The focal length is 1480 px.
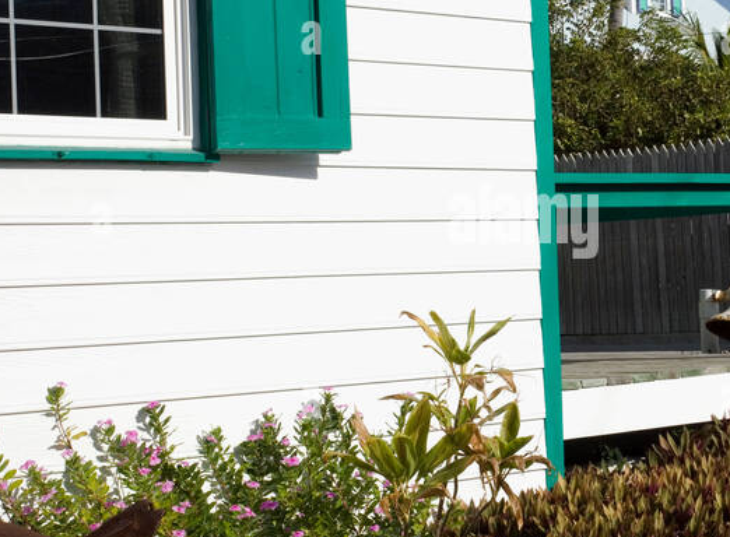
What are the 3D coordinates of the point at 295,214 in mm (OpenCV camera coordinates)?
(-262, -206, 5767)

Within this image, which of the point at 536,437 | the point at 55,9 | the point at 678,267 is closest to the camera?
the point at 55,9

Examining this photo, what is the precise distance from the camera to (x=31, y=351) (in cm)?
510

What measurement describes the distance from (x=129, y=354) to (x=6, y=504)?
77cm

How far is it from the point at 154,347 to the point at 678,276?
1460cm

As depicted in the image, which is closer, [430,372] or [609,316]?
[430,372]

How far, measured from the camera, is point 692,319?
19.0 meters

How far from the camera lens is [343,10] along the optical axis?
19.0 ft

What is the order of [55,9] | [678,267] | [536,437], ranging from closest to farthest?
[55,9] < [536,437] < [678,267]

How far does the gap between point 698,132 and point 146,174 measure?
20675mm

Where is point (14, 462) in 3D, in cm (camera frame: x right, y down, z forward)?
(-114, 64, 502)

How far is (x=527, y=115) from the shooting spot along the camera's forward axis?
21.7ft

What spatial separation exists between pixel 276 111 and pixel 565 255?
14704 millimetres

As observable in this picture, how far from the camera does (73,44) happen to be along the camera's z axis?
535 cm

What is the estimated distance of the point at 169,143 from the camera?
5499mm

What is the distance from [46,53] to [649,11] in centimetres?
2219

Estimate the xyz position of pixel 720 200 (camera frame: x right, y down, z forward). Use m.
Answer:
(1.91, -0.37, 7.82)

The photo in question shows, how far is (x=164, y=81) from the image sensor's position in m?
5.55

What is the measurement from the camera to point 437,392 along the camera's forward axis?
6.06 metres

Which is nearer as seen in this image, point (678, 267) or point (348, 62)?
point (348, 62)

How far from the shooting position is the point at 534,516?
5383 mm

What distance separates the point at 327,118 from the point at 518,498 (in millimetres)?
1617
